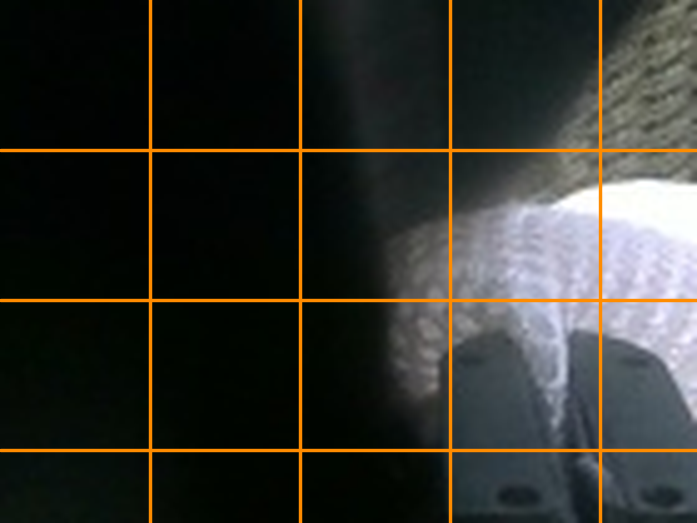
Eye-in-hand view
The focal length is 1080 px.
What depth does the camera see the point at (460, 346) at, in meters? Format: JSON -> {"value_m": 0.112}
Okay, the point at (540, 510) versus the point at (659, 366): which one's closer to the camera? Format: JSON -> {"value": "point at (540, 510)"}
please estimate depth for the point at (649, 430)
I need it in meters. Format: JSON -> {"value_m": 0.087}
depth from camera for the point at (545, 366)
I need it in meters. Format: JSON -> {"value_m": 0.107}
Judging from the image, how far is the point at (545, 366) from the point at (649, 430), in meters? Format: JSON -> {"value_m": 0.020}
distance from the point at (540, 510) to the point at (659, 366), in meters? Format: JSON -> {"value_m": 0.033}
